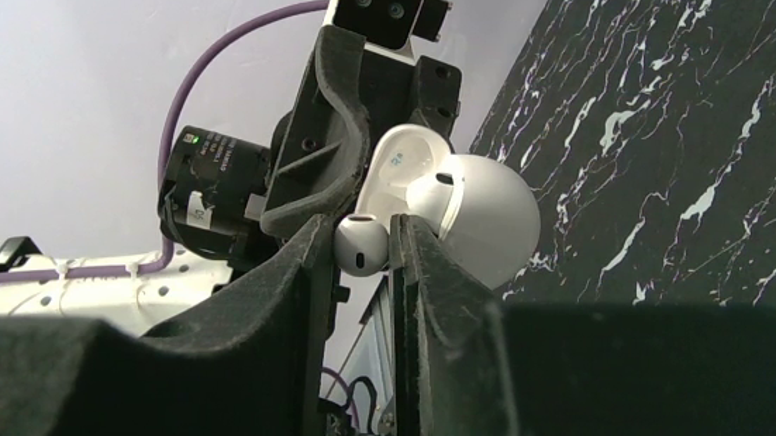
### Please report the distance between the lens and the white earbud located at <361, 236>. Roughly is fine.
14 cm

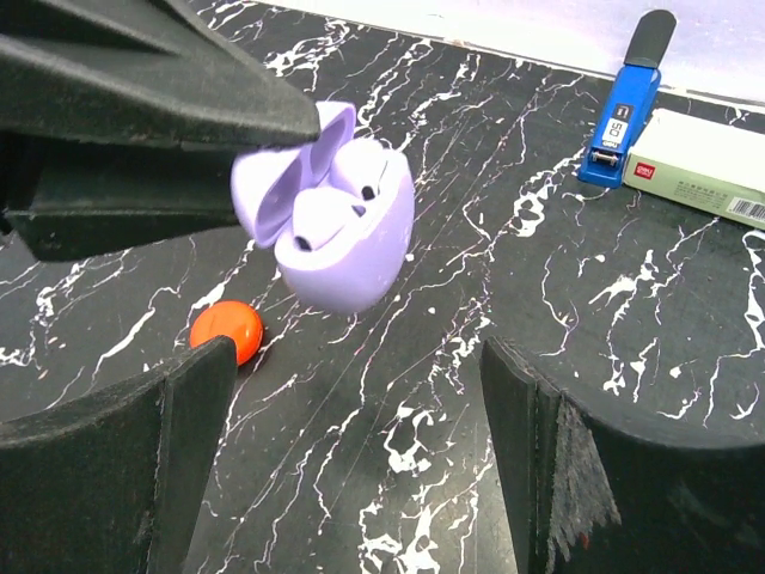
### Please report the distance between the lens and the purple charging case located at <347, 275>. Roughly is fine.
11 cm

